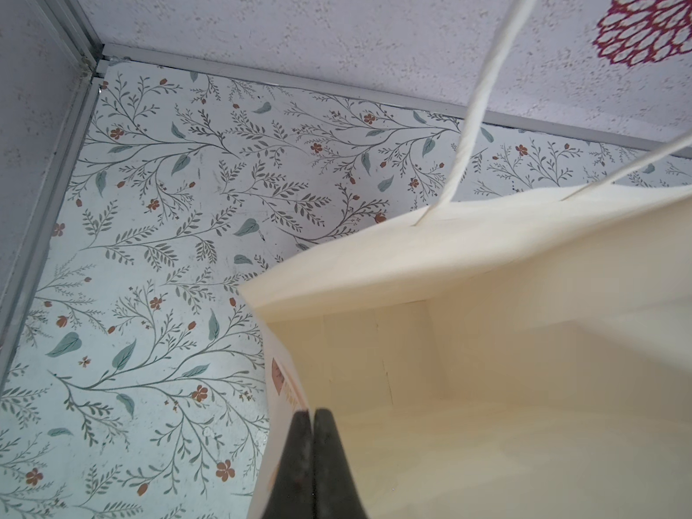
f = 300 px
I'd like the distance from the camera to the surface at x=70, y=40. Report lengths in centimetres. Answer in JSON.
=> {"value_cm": 36.5}
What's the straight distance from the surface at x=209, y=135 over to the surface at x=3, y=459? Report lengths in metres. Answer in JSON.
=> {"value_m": 0.391}
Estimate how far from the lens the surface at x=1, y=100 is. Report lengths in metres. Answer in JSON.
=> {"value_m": 0.295}
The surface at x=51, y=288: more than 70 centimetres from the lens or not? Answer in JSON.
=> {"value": false}
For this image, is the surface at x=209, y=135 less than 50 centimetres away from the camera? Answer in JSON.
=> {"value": true}
